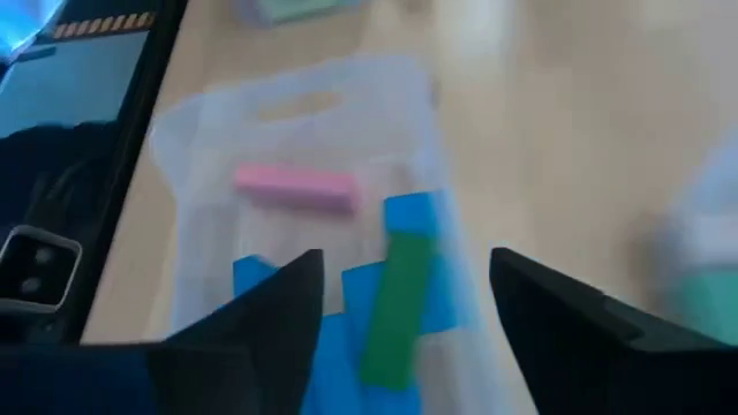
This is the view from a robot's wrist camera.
**Question:** Need to know how long the pink bar seen at (294, 187) is before moving on. Report lengths in cm.
**Answer:** 7.4

**Question:** Is the green bar seen at (398, 304) nearer the camera than the tray, or is it the reverse?
**Answer:** green bar

**Question:** Can you estimate how far the green bar seen at (398, 304) is from the pink bar seen at (294, 187)? Report lengths in cm.
**Answer:** 9.1

